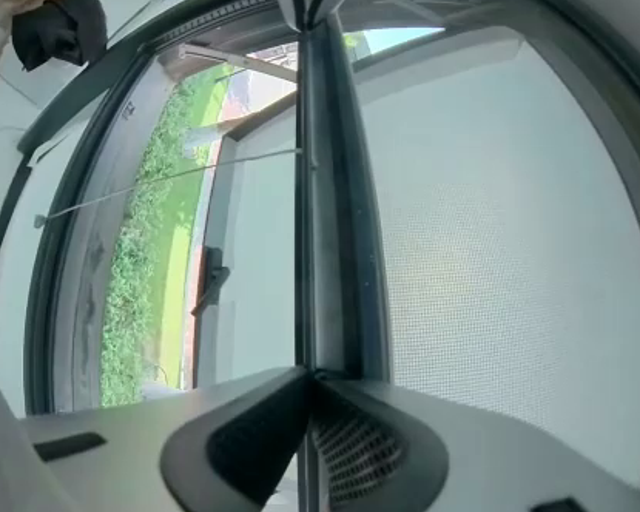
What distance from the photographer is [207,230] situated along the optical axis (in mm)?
514

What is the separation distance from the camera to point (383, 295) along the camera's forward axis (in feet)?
0.392

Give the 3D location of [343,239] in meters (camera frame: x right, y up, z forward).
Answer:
(0.013, 0.009, 0.128)

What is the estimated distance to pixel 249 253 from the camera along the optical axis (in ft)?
1.570

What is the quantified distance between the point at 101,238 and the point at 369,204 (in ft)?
1.362

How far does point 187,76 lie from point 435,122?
562 millimetres

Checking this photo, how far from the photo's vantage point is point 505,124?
0.919 ft

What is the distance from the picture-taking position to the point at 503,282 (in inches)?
9.88

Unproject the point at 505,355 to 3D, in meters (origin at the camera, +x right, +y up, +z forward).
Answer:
(0.225, -0.120, 0.230)

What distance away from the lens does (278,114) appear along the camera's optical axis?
52.6cm

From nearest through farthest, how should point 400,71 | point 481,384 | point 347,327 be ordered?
point 347,327
point 481,384
point 400,71

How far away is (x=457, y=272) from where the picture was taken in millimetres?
282

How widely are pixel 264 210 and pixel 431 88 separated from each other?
40.9 centimetres

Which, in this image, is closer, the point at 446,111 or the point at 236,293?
the point at 446,111

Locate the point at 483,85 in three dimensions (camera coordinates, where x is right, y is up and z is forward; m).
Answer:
(0.286, 0.293, 0.304)

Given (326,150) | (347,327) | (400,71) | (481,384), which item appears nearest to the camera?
(347,327)

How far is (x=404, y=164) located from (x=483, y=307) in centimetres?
24.2

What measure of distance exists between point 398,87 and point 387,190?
232 millimetres

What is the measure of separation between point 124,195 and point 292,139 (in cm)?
36.7

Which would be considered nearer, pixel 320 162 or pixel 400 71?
pixel 320 162

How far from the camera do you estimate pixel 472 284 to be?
27.0cm

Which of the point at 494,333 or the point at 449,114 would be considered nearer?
the point at 494,333

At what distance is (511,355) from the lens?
227 mm
